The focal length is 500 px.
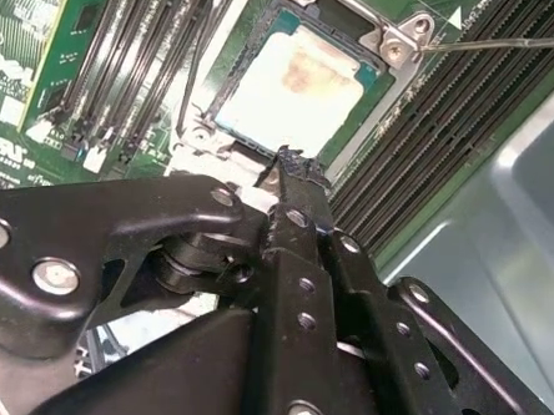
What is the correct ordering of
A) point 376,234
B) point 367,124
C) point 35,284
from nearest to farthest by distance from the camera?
point 35,284, point 367,124, point 376,234

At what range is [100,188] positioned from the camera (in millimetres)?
92

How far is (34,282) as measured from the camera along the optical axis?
0.07 meters

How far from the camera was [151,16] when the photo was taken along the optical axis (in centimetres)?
18.2

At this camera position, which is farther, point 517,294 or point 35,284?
point 517,294

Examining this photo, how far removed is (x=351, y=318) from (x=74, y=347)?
0.06m

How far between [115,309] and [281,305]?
3.6 cm

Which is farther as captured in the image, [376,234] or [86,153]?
[376,234]

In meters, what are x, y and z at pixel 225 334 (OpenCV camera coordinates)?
(-0.008, 0.020, 0.079)

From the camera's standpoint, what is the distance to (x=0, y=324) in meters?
0.06

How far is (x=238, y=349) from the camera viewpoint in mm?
77

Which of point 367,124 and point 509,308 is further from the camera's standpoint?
point 367,124

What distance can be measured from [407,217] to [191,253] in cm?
15.2

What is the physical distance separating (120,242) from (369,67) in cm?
13.7

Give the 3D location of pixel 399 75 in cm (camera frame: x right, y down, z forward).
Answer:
(4.8, -5.2, 19.7)

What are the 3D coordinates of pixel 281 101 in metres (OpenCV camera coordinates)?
(0.002, -0.042, 0.195)

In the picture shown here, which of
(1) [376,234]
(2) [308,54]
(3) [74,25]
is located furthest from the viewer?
(1) [376,234]

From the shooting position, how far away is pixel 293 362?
7.2 centimetres

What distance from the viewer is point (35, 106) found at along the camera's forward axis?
173mm

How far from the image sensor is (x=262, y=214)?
4.97 inches

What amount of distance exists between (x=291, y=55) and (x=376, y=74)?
3.4 centimetres

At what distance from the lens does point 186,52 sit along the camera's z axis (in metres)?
0.19

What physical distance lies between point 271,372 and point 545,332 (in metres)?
0.13
